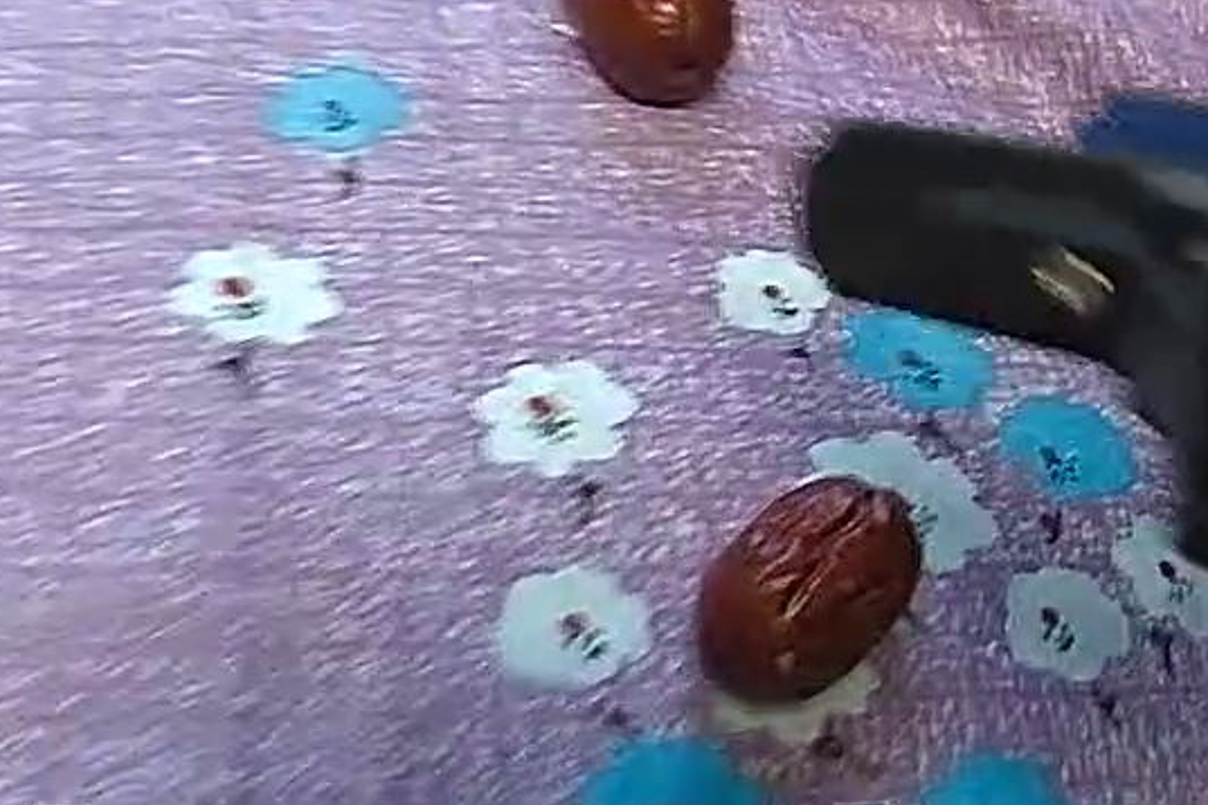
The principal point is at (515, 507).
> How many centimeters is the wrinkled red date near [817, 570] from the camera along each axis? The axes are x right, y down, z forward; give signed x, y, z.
(4.2, 1.1, 15.9)
